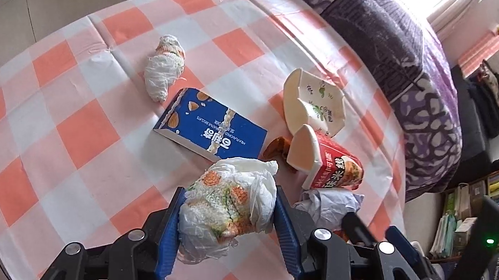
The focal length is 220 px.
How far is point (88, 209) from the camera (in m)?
0.167
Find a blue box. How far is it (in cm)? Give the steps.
Location: (196, 122)
Edges: (168, 106), (259, 154)
Apparent size = sqrt((259 - 168)^2 + (154 - 106)^2) = 103 px
Actual size: about 10.3 cm
Depth = focal length * actual size / apparent size = 220 * 10.3 / 103 = 22.0 cm
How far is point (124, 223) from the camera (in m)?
0.175
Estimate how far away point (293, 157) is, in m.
0.218
